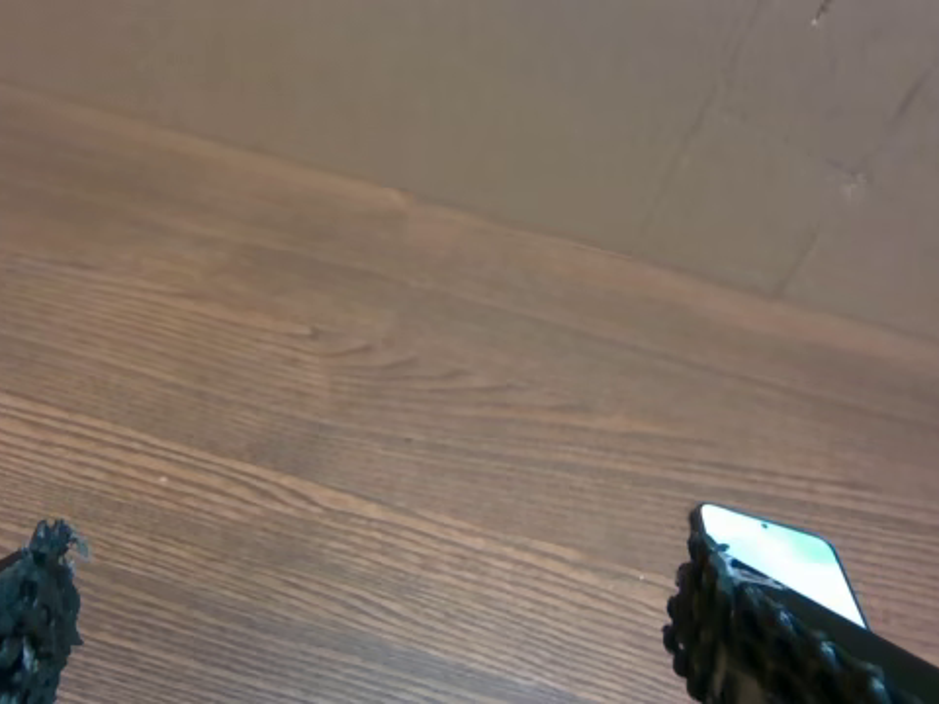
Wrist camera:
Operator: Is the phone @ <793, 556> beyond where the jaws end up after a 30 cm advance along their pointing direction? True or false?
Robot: false
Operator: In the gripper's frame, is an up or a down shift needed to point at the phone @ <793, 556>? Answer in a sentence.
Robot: In the gripper's own frame, the vertical direction toward the phone @ <793, 556> is down.
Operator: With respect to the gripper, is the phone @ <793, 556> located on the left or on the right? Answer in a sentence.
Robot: With the gripper as reference, the phone @ <793, 556> sits to the right.
